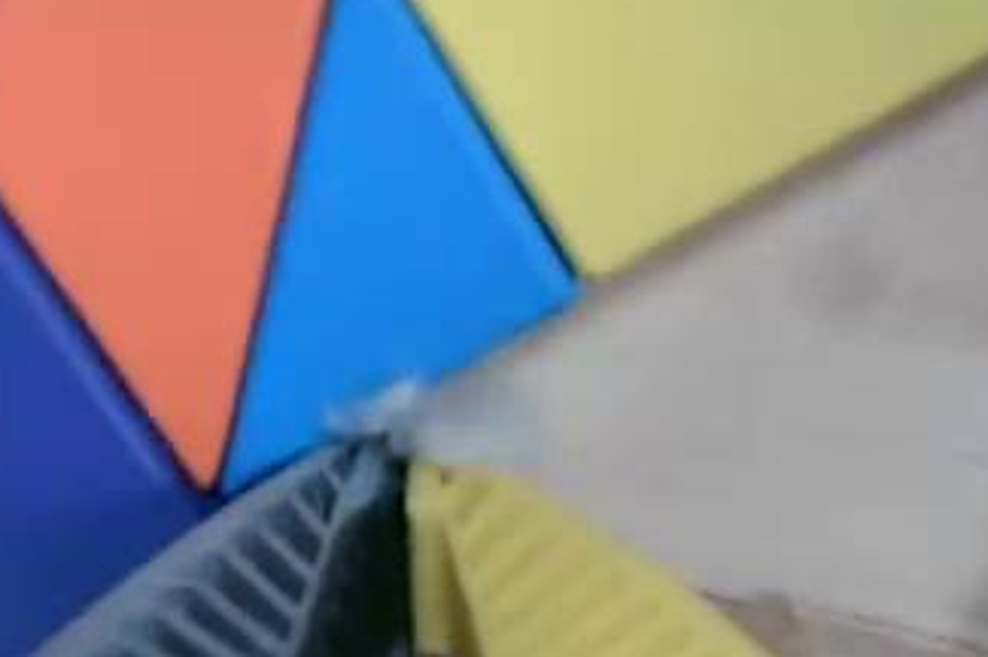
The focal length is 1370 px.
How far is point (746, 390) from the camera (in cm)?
11.9
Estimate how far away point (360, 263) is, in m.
0.109
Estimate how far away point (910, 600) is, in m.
0.123
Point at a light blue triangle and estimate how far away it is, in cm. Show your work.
Pixel: (418, 260)
Edges: (286, 208), (570, 273)
Span in pixels = √((570 − 286)² + (273 − 208)²) = 291 px
Real span ≈ 2.3 cm
Depth = focal length × real span ÷ span in pixels = 1370 × 2.3 ÷ 291 = 10.8 cm
